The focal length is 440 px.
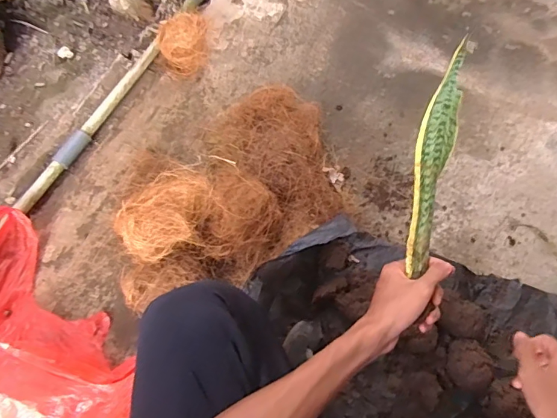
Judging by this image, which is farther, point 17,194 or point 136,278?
point 17,194

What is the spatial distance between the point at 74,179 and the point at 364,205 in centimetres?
51.6

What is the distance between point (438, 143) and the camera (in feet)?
1.74

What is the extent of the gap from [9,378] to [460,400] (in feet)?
2.02

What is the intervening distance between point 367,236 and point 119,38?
69.7 centimetres

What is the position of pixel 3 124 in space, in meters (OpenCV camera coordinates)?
(-0.528, -0.162, 0.882)

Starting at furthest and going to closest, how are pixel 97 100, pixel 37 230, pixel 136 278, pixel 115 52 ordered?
pixel 115 52
pixel 97 100
pixel 37 230
pixel 136 278

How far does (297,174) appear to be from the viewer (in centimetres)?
72.6

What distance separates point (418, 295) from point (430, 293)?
0.01 m

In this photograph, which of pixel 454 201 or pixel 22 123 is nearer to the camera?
pixel 454 201

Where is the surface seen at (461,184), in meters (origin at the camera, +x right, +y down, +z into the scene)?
(0.332, -0.045, 0.780)

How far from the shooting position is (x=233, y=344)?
0.44 m

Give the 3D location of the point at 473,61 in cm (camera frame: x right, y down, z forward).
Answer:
(41.3, -31.1, 91.0)

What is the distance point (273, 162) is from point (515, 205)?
1.422ft

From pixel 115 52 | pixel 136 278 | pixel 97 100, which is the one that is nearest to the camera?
pixel 136 278

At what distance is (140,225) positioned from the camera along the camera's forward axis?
2.117ft

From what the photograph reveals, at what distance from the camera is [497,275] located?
27.38 inches

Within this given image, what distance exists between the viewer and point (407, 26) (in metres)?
0.97

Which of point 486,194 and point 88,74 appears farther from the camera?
point 88,74

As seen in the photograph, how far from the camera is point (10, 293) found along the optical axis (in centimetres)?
71.6

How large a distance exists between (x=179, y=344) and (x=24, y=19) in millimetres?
891

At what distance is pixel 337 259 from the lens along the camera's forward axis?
70.6 cm

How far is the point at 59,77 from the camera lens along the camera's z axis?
930 mm
